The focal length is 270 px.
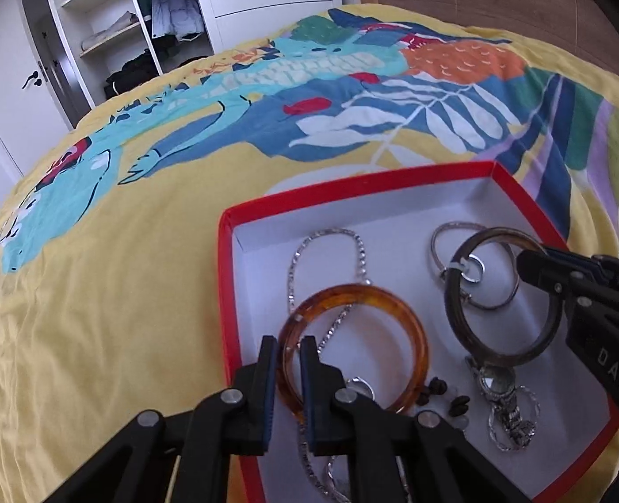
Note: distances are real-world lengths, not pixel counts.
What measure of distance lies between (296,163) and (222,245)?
123 millimetres

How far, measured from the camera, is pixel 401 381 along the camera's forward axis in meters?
0.119

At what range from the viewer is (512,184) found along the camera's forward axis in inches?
6.05

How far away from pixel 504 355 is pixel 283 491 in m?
0.125

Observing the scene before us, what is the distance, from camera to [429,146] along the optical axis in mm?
231

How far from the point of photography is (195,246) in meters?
0.185

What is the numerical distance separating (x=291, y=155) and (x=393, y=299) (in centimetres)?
16.5

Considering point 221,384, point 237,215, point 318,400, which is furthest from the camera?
point 237,215

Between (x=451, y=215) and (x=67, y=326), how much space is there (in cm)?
32.1

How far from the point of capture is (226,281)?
5.04 inches

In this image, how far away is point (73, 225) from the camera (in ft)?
0.783

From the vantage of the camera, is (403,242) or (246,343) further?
(403,242)

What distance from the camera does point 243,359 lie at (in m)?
0.116

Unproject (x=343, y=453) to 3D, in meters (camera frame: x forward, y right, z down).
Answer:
(0.061, 0.011, 0.057)

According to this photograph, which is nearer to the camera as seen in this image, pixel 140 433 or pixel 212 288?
pixel 140 433

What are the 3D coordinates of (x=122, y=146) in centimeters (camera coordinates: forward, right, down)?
(35.7, -31.2, -18.8)

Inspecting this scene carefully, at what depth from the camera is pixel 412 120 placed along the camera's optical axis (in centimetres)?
26.3
